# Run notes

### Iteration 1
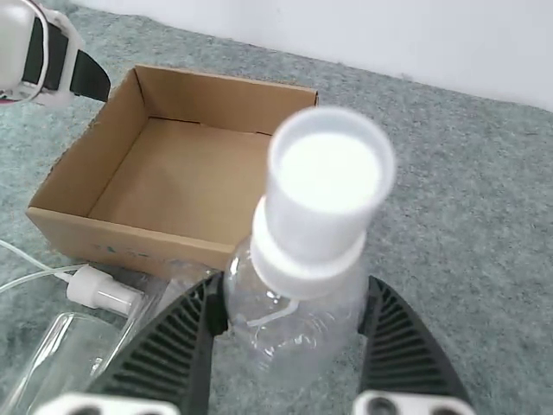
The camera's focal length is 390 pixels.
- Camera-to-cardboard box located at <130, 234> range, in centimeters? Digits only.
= 21.6
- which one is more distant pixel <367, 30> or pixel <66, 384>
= pixel <367, 30>
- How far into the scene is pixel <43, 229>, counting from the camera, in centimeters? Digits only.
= 23.8
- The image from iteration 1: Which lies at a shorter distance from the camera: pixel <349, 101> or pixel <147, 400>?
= pixel <147, 400>
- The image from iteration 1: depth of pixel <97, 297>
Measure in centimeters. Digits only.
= 23.4

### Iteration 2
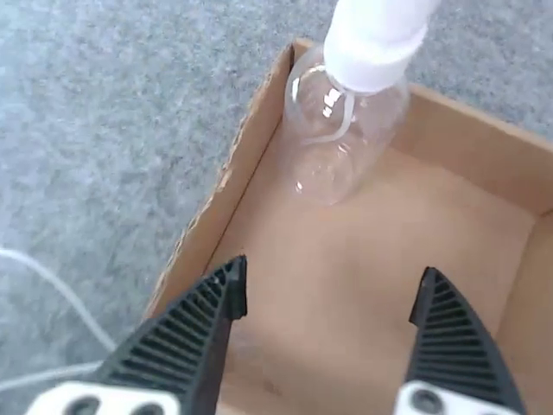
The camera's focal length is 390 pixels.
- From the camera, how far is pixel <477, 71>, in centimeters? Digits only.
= 25.8
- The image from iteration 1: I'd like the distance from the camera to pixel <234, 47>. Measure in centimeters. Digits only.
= 40.2
